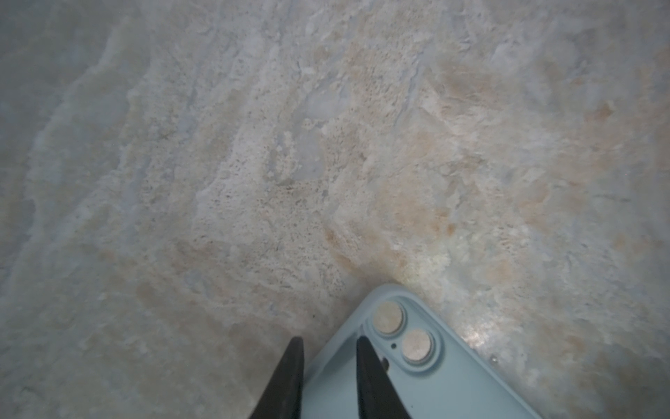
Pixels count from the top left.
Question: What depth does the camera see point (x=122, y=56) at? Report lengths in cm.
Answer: 10.0 cm

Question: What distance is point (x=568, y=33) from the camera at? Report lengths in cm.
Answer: 11.2 cm

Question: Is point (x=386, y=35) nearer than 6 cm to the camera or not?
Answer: no

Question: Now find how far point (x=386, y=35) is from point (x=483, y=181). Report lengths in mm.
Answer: 77 mm

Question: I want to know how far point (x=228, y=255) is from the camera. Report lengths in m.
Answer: 0.102 m

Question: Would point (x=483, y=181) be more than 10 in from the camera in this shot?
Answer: no

